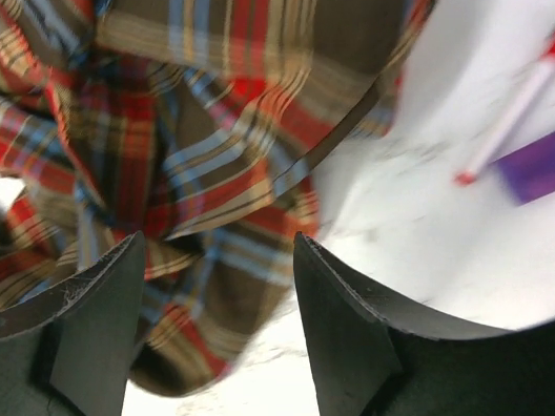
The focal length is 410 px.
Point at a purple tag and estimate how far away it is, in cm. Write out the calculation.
Position in the image: (521, 153)
Opposite edges: (527, 145), (551, 192)
Apparent size = √((551 - 527)² + (192 - 145)²) = 53 px
True size ≈ 2.6 cm
Distance = focal length × true size / apparent size = 410 × 2.6 / 53 = 20.1 cm
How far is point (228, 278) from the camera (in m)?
0.278
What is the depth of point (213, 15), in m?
0.194
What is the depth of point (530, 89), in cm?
20.6
